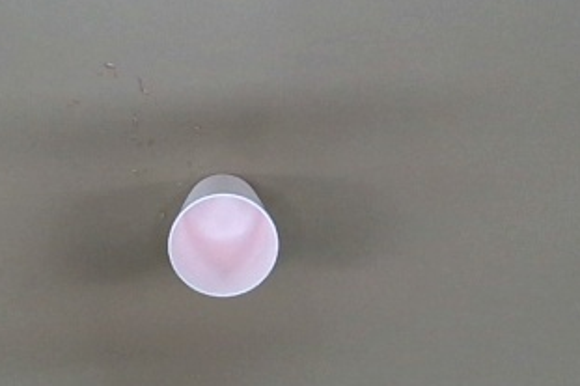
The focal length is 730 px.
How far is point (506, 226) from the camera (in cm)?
58.6
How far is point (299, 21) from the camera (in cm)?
52.8
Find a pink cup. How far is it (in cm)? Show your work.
Pixel: (222, 243)
Opposite edges: (182, 279), (260, 201)
Apparent size = sqrt((260 - 182)^2 + (279 - 201)^2) = 110 px
Actual size ≈ 7.8 cm
Distance = focal length * actual size / apparent size = 730 * 7.8 / 110 = 51.8 cm
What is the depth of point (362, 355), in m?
0.62
